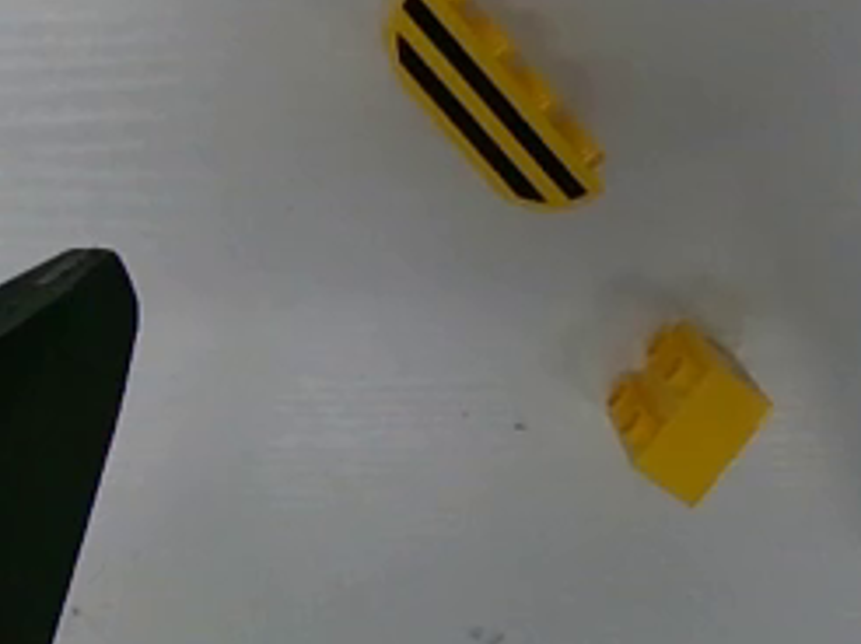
Question: depth from camera for the small yellow lego at pixel [684, 418]
Answer in a sentence.
Answer: Seen from the camera, the small yellow lego at pixel [684, 418] lies at a depth of 319mm.

Question: For my lab report, what is the width of the small yellow lego at pixel [684, 418]? Answer in a sentence.
Answer: From the image, the width of the small yellow lego at pixel [684, 418] is estimated at 33mm.

